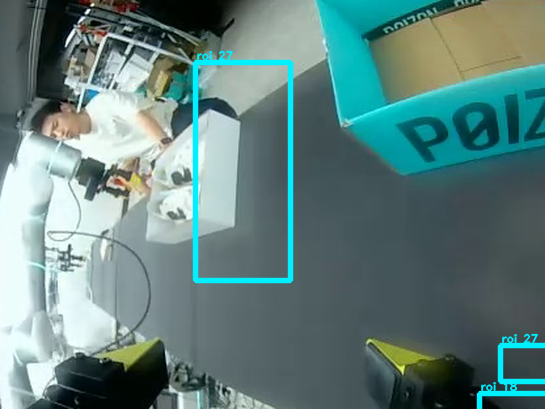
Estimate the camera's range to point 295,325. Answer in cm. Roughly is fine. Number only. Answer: 45
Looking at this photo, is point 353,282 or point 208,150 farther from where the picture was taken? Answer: point 208,150
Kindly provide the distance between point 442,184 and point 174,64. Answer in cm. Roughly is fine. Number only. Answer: 362
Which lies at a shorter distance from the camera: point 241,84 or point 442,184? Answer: point 442,184
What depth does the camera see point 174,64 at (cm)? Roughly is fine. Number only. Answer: 310
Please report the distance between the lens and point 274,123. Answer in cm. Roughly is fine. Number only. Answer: 61
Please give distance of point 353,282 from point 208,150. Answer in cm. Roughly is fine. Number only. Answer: 43
